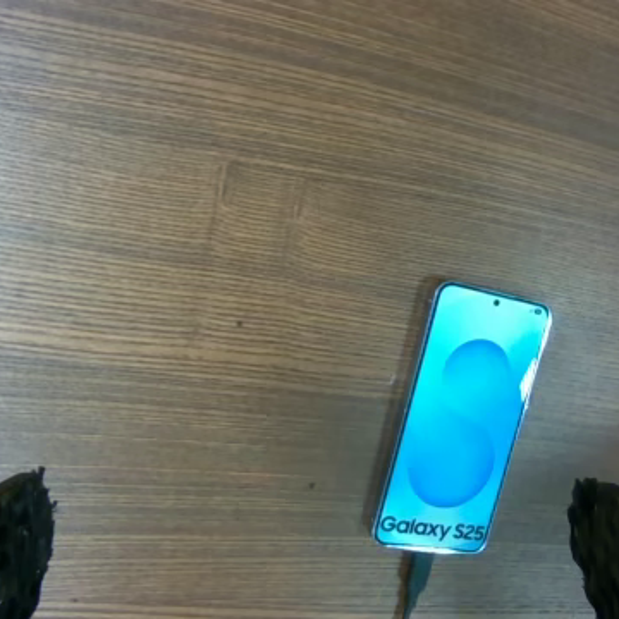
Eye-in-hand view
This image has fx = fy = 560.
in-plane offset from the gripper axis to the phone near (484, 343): 8.6 centimetres right and 7.3 centimetres down
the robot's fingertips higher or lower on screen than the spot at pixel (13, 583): higher
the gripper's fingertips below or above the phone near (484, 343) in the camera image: below
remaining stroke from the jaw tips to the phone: 18.7 centimetres
